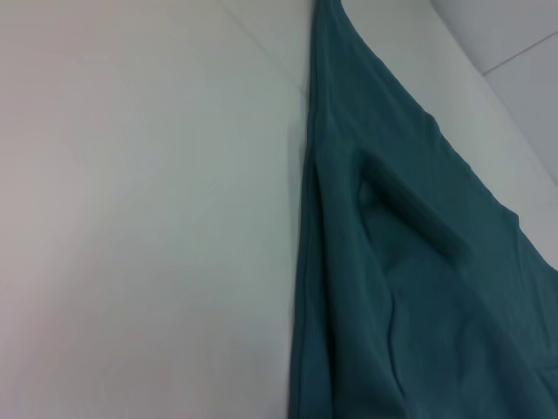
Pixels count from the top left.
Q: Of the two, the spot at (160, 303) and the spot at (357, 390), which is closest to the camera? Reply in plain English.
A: That would be the spot at (160, 303).
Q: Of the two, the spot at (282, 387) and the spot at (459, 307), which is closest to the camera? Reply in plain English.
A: That would be the spot at (282, 387).
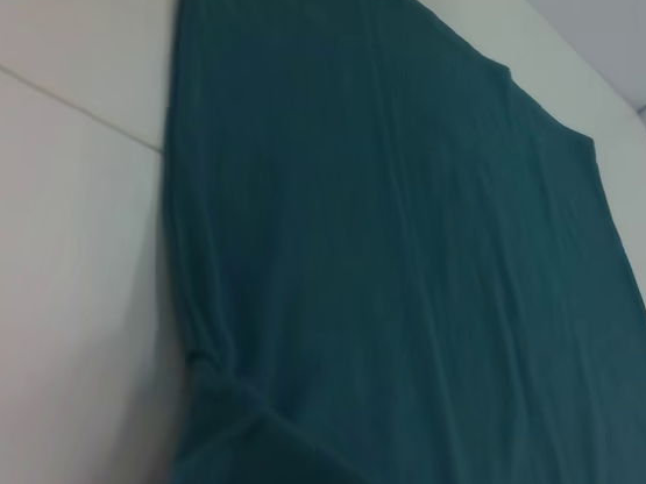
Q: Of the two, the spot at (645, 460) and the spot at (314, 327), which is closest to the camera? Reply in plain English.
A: That would be the spot at (314, 327).
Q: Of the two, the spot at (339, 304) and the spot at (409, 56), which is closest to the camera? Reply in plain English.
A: That would be the spot at (339, 304).
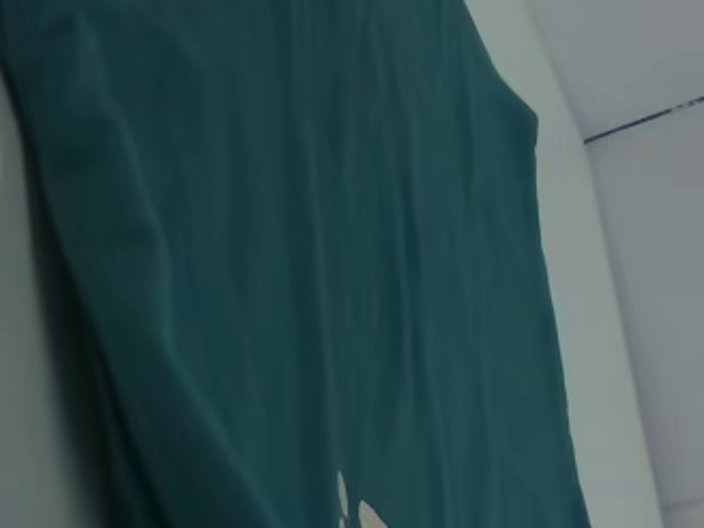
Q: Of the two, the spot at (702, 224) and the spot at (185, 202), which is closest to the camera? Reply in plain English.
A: That would be the spot at (185, 202).
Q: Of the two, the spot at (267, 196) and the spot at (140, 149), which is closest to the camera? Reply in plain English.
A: That would be the spot at (140, 149).
